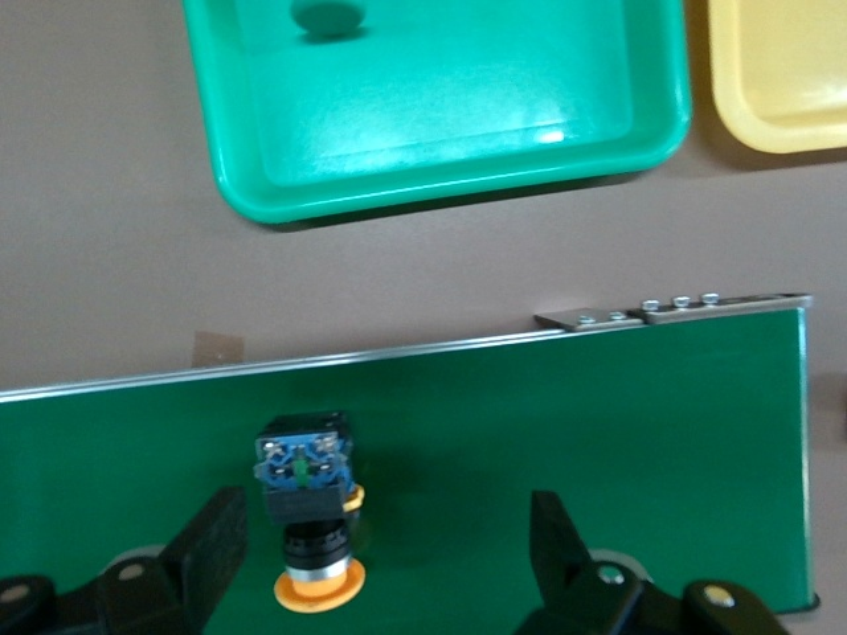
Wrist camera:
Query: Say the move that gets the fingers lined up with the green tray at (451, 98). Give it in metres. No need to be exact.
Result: 0.03 right / 0.17 up
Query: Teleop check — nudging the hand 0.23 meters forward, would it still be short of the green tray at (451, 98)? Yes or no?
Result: No
